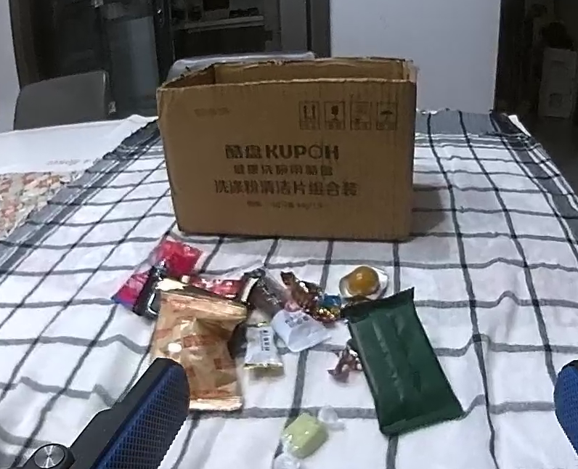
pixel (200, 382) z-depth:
27 centimetres
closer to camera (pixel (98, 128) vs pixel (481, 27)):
Pixel (98, 128)
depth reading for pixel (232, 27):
340 centimetres
